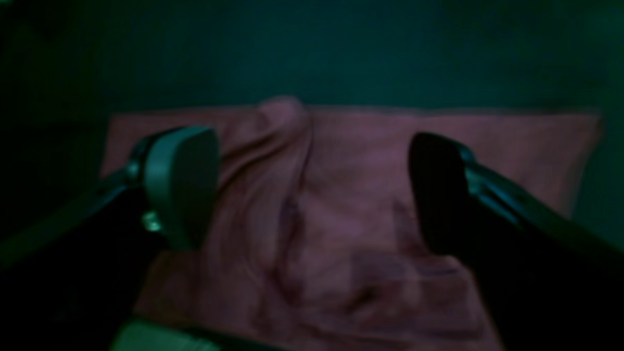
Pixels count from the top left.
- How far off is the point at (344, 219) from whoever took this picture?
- roughly 25.0 cm
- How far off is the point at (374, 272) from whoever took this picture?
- roughly 24.0 cm
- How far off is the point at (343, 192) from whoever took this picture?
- roughly 25.2 cm
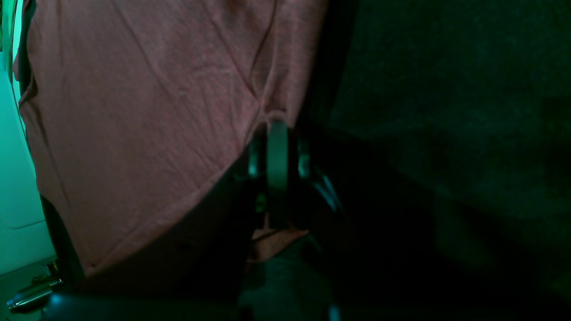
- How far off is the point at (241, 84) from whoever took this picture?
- roughly 14.0 cm
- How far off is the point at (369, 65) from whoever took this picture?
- roughly 9.5 cm
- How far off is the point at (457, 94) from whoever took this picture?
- roughly 8.7 cm
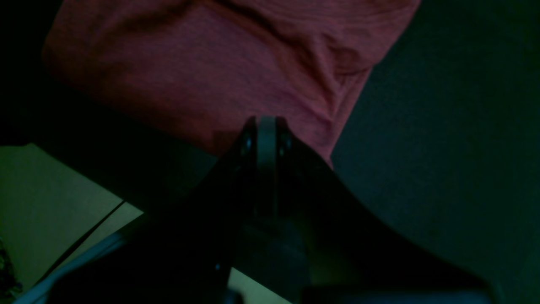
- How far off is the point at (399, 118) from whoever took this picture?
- roughly 17.6 cm
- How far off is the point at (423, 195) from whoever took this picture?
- roughly 18.4 cm
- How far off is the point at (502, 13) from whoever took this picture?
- roughly 16.0 cm
